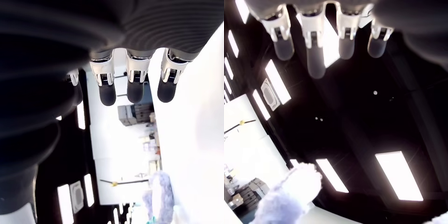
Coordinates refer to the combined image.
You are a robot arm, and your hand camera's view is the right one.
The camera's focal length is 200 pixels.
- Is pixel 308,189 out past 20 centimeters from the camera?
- no
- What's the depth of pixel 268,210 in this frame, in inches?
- Around 4.8 inches.
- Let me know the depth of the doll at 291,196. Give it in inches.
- Maybe 5.0 inches.
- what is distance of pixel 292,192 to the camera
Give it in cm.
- Approximately 12.9 centimeters.
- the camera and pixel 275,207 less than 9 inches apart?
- yes
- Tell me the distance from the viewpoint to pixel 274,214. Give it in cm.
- 12.0 centimeters from the camera.
